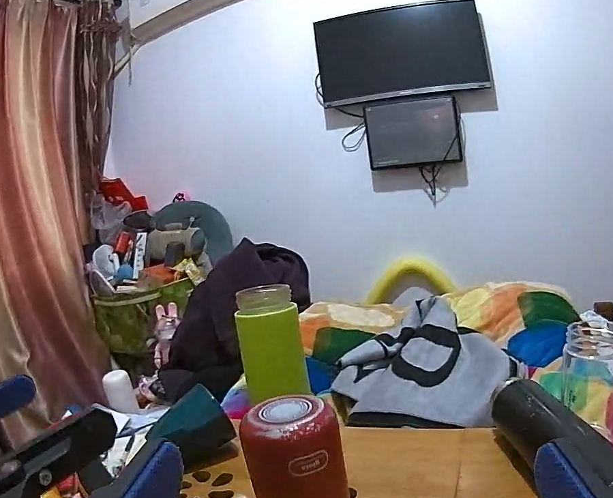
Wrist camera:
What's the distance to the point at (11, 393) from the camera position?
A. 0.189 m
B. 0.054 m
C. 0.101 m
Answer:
A
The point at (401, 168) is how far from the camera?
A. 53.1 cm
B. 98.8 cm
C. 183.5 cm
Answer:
C
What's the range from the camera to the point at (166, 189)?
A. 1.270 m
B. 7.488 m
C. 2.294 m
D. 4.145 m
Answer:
C
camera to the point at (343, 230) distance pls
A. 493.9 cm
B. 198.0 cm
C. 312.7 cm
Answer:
B
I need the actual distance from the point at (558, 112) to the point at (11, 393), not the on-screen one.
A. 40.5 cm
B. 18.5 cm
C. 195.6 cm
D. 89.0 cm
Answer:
C
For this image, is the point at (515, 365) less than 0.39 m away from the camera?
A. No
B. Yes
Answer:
A
